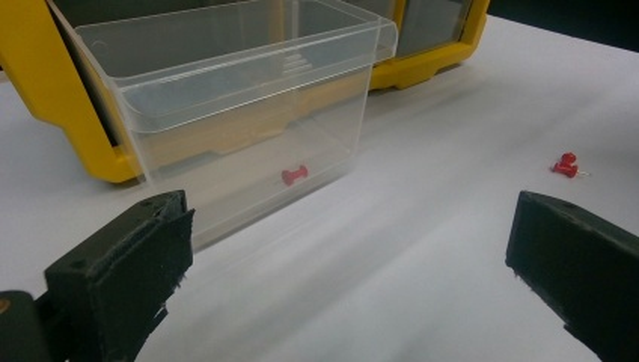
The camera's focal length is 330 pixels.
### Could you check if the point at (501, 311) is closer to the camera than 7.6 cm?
no

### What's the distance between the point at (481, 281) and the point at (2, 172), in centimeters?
30.3

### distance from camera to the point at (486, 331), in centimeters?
15.3

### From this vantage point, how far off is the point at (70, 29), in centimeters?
12.6

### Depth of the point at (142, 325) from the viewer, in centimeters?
6.8

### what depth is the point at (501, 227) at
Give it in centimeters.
20.0

